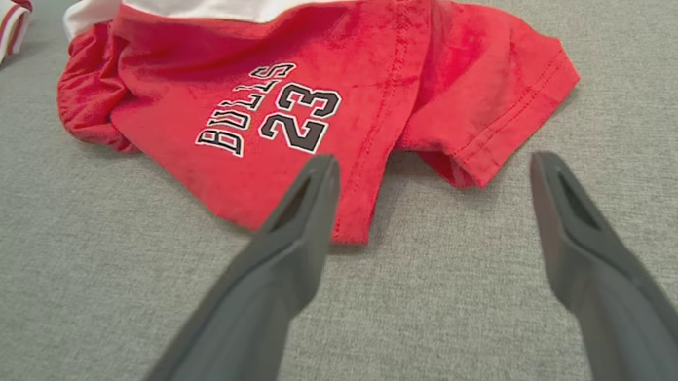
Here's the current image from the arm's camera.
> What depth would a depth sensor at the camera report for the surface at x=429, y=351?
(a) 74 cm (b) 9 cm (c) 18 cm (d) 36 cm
c
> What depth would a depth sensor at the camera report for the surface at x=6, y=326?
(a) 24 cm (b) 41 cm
a
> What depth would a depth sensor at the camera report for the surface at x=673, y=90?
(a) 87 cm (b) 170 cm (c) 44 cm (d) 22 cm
d
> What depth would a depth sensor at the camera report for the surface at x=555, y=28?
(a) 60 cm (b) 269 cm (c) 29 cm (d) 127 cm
c
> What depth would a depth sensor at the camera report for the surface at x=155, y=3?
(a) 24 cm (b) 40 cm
a
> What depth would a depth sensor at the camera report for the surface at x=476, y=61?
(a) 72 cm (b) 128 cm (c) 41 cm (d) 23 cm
d
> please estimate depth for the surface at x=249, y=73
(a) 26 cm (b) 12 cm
a
